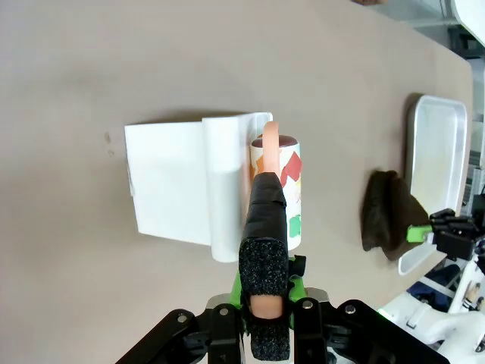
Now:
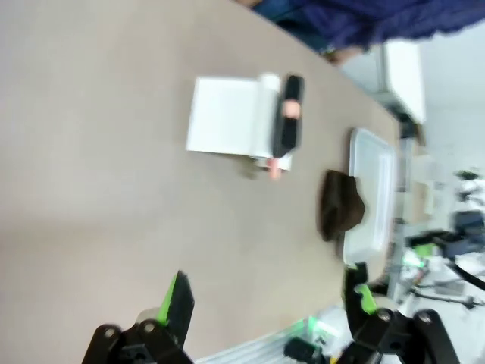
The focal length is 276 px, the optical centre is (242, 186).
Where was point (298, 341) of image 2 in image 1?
hidden
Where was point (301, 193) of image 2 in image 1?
[334, 213]
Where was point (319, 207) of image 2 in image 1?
[362, 219]
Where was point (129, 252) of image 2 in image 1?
[105, 341]
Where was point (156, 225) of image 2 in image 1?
[125, 314]
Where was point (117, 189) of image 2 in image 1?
[68, 294]
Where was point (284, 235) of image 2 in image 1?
[308, 270]
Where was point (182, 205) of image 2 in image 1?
[151, 289]
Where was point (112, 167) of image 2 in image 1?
[52, 276]
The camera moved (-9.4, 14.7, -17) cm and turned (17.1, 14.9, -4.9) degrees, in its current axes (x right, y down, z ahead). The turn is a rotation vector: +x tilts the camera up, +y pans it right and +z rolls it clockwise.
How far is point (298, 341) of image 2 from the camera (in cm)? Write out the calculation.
Match in image 1: hidden, so can't triangulate
Depth by eye: about 77.5 cm
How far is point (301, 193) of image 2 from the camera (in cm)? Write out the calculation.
Match in image 1: (334, 213)
Lens distortion: small
With the camera's turn undone = (334, 213) rotated by (-17.1, -14.9, 4.9) degrees = (256, 303)
Disparity in y = 303 - 193 = 110 px
Pixels from centre = 303 - 186 = 117 px
Depth = (focal length * move down - pixels from centre * move ahead) / disparity = (276 * 14.7 - 117 * (-17)) / 110 = (4057.2 - (-1989)) / 110 = 6046.2 / 110 = 55.0 cm
